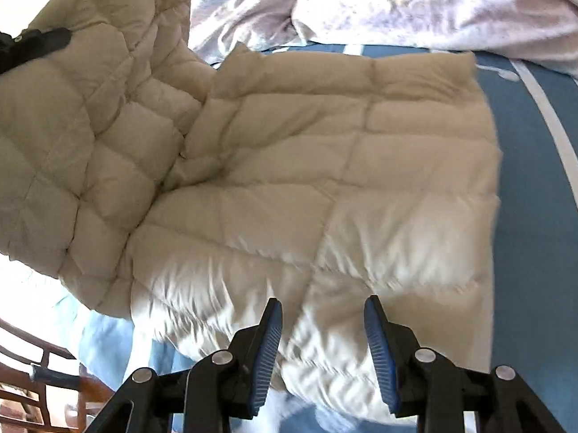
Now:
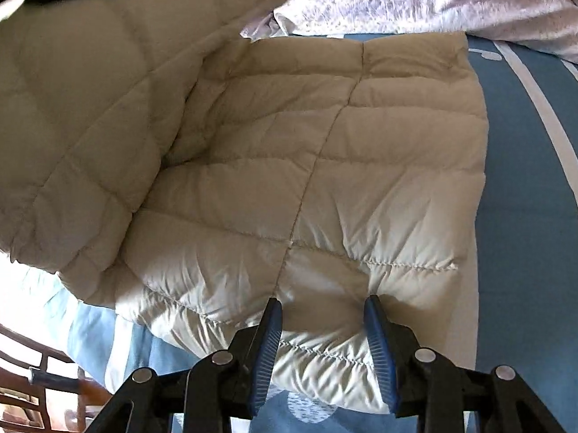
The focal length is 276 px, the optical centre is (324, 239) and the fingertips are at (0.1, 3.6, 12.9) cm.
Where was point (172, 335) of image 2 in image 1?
[200, 353]
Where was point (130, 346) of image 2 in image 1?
[149, 358]
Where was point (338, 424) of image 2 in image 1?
out of view
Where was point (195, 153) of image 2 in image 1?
[209, 175]
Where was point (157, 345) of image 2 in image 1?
[179, 359]
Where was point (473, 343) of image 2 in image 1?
[487, 361]
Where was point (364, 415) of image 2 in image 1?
[387, 427]
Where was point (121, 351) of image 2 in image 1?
[140, 362]
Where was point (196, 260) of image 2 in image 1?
[222, 281]
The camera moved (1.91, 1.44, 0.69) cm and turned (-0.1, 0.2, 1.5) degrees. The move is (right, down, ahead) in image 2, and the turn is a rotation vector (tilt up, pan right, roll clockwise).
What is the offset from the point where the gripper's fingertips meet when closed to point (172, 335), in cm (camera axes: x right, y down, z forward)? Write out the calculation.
Same point in image 1: (200, 353)
Lens distortion: too large to triangulate
Estimated depth ≈ 14.2 cm
Right of the camera ≈ -9.2 cm
Down from the camera ≈ 5.8 cm
From the fingertips = (right, down, depth) - fingertips = (-9.2, 5.8, 14.2) - (0.1, 3.6, 12.9) = (-9.3, 2.2, 1.3) cm
Between the fingers? no
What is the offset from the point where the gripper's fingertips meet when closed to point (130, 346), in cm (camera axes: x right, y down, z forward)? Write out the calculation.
Same point in image 1: (149, 358)
Lens distortion: too large to triangulate
Estimated depth ≈ 18.7 cm
Right of the camera ≈ -17.3 cm
Down from the camera ≈ 9.5 cm
From the fingertips = (right, down, depth) - fingertips = (-17.3, 9.5, 18.7) - (0.1, 3.6, 12.9) = (-17.4, 5.9, 5.8) cm
Between the fingers? no
